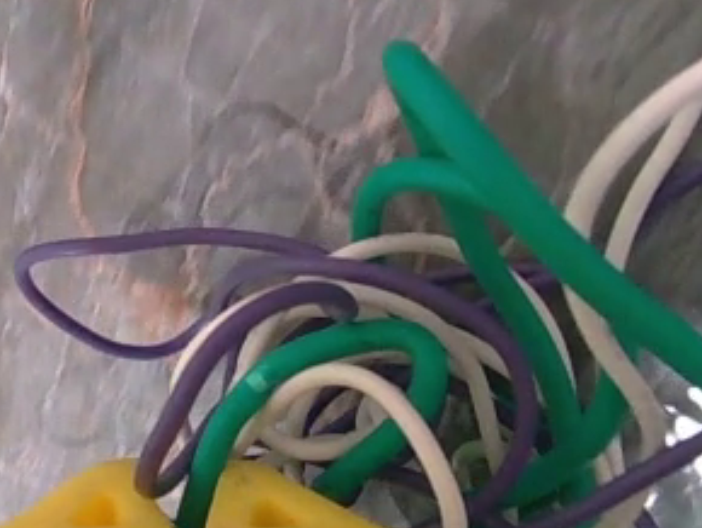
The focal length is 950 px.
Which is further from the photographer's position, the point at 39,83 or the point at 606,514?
the point at 39,83

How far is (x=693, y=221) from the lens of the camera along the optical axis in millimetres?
93

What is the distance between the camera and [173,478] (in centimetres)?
8.6

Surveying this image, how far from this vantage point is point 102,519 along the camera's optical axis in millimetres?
81

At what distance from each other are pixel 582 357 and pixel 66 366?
0.079m

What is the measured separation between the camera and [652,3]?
85mm

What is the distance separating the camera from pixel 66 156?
12.2 cm

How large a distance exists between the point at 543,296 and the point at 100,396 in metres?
0.074

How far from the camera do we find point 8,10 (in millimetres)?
114

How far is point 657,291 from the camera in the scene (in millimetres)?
97

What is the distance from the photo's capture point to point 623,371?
8.9cm

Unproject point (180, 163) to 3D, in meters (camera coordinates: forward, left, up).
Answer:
(0.114, 0.021, 0.012)

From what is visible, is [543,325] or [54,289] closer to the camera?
[543,325]

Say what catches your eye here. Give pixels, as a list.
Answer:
- cables [480, 362]

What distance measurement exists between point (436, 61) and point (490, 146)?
2.6 centimetres

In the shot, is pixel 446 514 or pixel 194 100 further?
pixel 194 100

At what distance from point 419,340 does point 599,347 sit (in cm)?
1.6

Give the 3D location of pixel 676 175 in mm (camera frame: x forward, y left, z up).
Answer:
(89, -29, 8)
